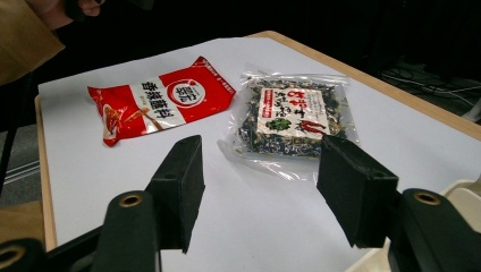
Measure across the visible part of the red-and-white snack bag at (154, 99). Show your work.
Actual span ≈ 20.8 cm
Opposite edges: (102, 115), (223, 79)
Span in pixels = √((223 - 102)² + (115 - 79)²) = 126 px
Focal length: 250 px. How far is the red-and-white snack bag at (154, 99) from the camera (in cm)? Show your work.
Depth = focal length · actual span / span in pixels = 250 · 20.8 / 126 = 41.3 cm
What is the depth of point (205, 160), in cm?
32.1
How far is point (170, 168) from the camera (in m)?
0.075
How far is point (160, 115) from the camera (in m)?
0.382
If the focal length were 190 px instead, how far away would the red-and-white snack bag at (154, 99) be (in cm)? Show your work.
Depth = focal length · actual span / span in pixels = 190 · 20.8 / 126 = 31.4 cm
